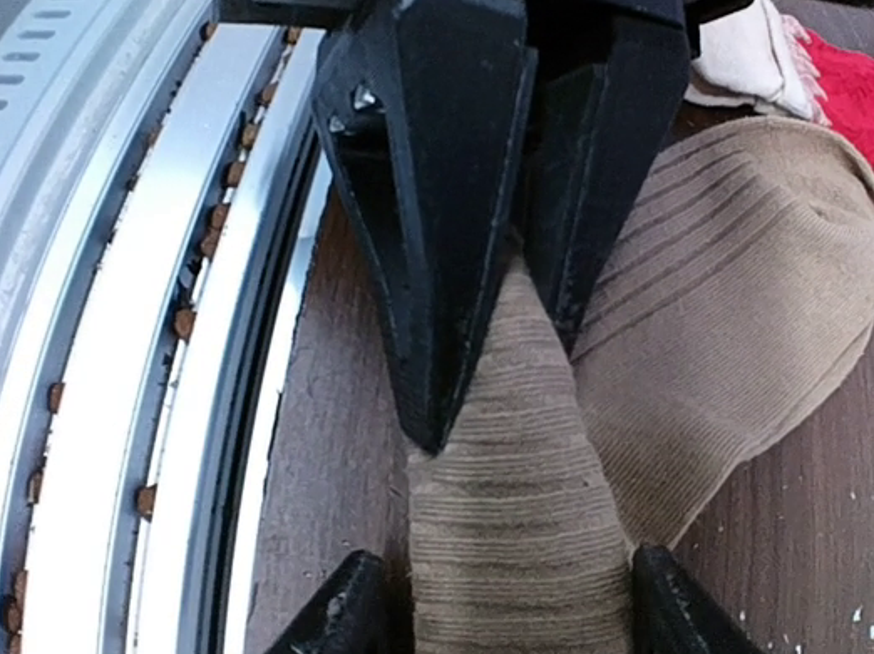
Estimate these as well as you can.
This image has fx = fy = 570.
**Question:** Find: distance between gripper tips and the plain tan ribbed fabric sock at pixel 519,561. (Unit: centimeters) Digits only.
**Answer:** 1.4

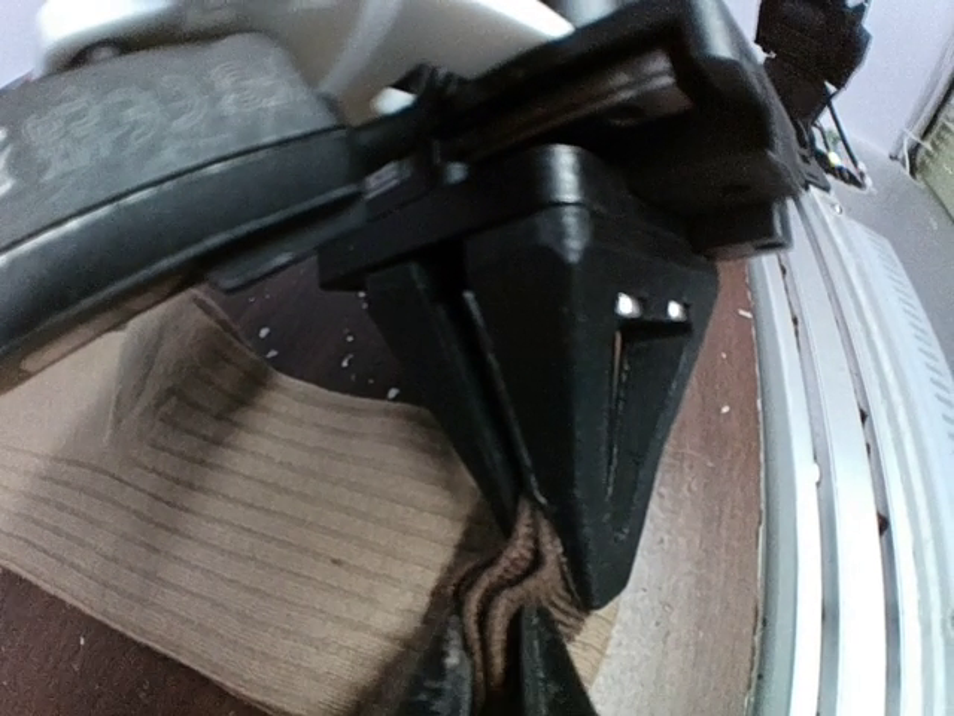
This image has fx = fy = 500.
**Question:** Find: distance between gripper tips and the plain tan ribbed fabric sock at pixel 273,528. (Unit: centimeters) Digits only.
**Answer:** 5.6

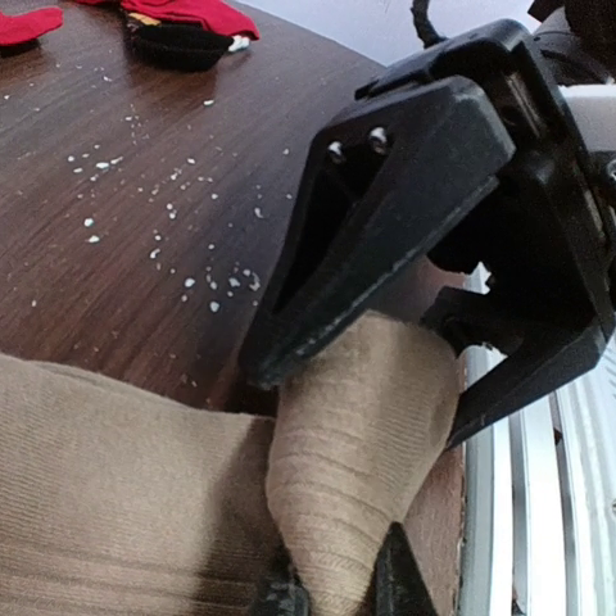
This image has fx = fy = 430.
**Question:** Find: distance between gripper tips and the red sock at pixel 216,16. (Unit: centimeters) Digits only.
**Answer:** 39.3

